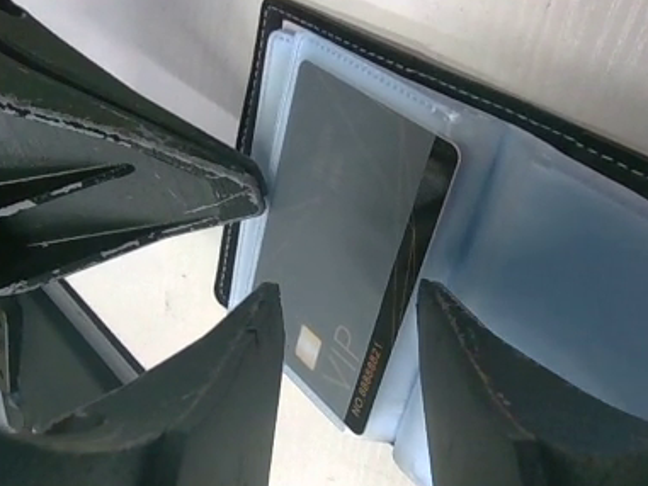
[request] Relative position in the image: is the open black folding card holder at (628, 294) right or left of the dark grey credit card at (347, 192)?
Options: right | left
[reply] right
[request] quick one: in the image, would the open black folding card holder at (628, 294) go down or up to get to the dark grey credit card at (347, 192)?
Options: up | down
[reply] up
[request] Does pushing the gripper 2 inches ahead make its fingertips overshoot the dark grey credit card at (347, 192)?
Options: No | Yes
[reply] Yes
